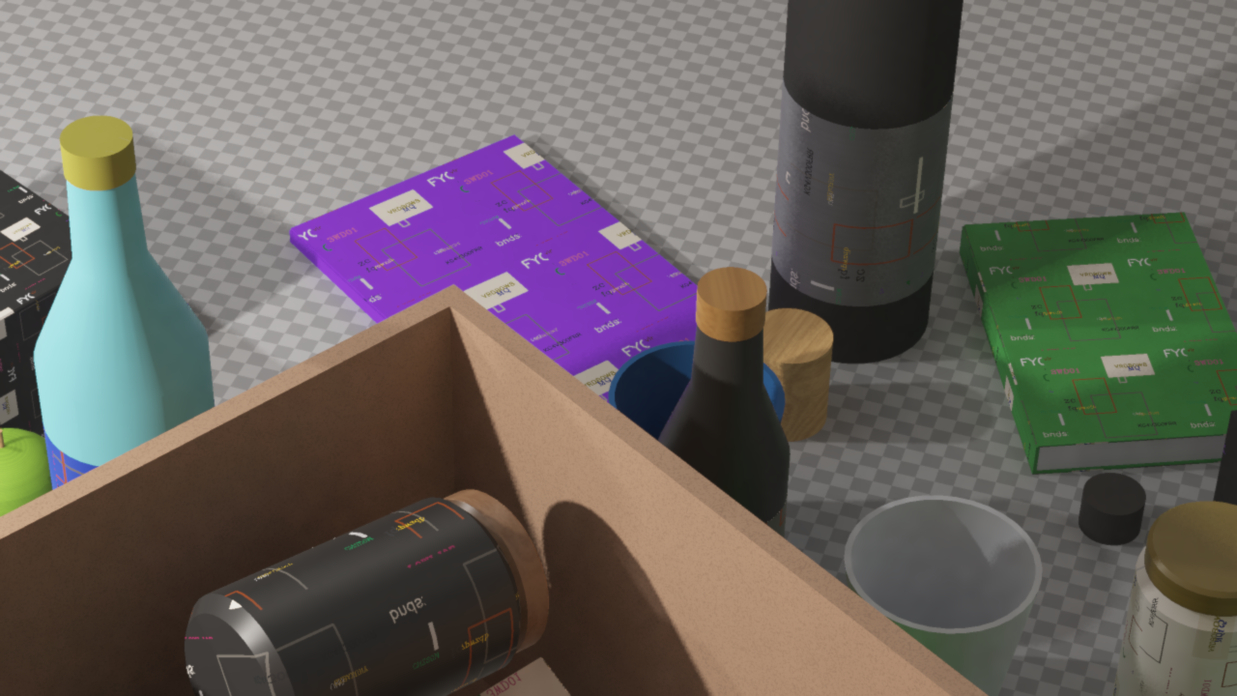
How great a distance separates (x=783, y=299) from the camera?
1575mm

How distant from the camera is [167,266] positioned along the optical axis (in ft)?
5.346

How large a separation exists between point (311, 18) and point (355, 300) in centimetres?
28.3

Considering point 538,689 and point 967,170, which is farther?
point 967,170

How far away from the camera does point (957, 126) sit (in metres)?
1.744

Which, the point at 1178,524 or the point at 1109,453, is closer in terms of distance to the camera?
the point at 1178,524

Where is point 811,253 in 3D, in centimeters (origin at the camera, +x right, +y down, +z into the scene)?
(10.1, -4.9, 153.7)

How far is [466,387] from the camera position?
50.36 inches

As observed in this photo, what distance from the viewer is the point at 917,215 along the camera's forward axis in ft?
4.995

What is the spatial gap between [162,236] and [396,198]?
0.133 m

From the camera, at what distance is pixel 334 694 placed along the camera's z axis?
1.142 meters

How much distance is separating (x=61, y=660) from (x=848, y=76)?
50.1 cm

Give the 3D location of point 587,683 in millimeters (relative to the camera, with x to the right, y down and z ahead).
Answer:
(-14, 150, 1309)

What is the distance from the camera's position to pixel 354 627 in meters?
1.149

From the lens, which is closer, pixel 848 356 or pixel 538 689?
pixel 538 689

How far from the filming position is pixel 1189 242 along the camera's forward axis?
5.347 ft

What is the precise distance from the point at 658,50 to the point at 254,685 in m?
0.749
